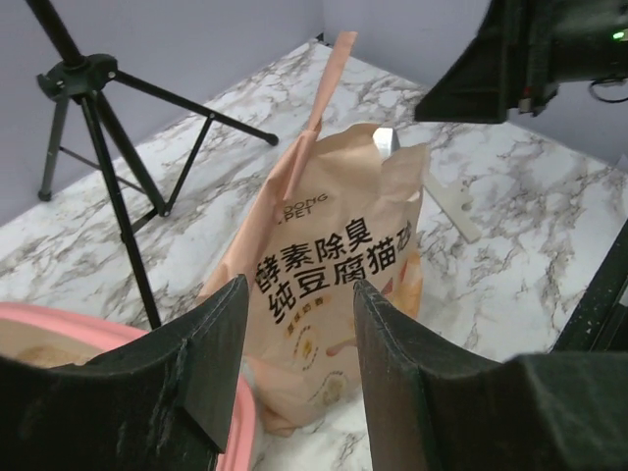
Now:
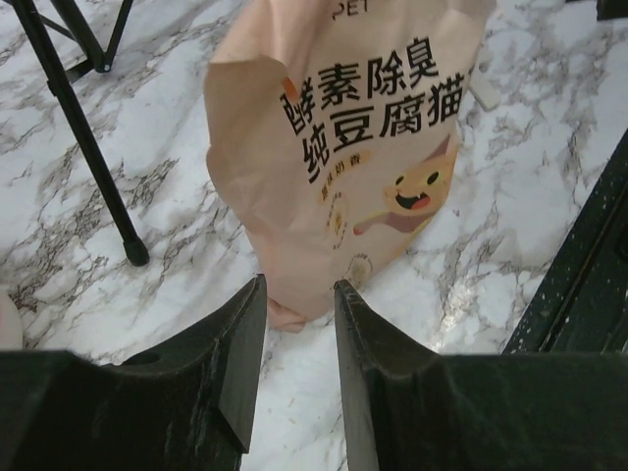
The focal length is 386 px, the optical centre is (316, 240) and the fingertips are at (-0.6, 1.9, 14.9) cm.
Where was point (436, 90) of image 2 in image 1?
[371, 250]
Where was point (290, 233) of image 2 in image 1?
[265, 359]
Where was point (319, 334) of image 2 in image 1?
[307, 440]
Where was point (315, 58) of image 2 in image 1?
[276, 244]
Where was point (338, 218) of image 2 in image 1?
[307, 345]
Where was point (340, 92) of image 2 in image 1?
[299, 260]
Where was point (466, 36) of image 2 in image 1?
[391, 213]
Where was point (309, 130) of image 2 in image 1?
[275, 288]
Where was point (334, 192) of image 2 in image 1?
[302, 327]
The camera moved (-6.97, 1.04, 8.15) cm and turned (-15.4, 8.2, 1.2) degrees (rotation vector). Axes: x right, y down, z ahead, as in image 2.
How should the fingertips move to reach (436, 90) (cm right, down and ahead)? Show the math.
Match in image 1: (371, 250)
Lens distortion: small
Corrected for the turn = (371, 250) rotated by (15.4, -8.2, -1.2) degrees = (315, 144)
Shift in x = 315 - 436 = -121 px
Pixels from centre = 315 - 316 = -1 px
Depth = (focal length · move right - pixels from centre · move ahead) / shift = (386 · (-6.97) - (-1) · 8.15) / (-121) = (-2690.42 - (-8.15)) / (-121) = -2682.27 / (-121) = 22.2 cm
Right of the camera = (x - centre x) · depth / focal length = (436 - 316) · 22.2 / 386 = 6.9 cm
Down from the camera = (y - centre y) · depth / focal length = (90 - 240) · 22.2 / 386 = -8.6 cm
From the fingertips = (right, down, depth) - fingertips = (6.9, -8.6, 22.2) - (-0.6, 1.9, 14.9) = (7.5, -10.5, 7.3) cm
Between the fingers? no
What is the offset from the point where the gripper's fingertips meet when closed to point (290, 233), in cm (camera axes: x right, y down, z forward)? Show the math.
Match in image 1: (265, 359)
Lens distortion: small
Corrected for the turn = (265, 359) rotated by (15.4, -8.2, -1.2) degrees = (212, 255)
Shift in x = 212 - 290 = -78 px
Pixels from centre = 212 - 316 = -104 px
Depth = (focal length · move right - pixels from centre · move ahead) / shift = (386 · (-6.97) - (-104) · 8.15) / (-78) = (-2690.42 - (-847.6)) / (-78) = -1842.82 / (-78) = 23.6 cm
Right of the camera = (x - centre x) · depth / focal length = (290 - 316) · 23.6 / 386 = -1.6 cm
Down from the camera = (y - centre y) · depth / focal length = (233 - 240) · 23.6 / 386 = -0.4 cm
From the fingertips = (right, down, depth) - fingertips = (-1.6, -0.4, 23.6) - (-0.6, 1.9, 14.9) = (-1.0, -2.3, 8.7) cm
Between the fingers? no
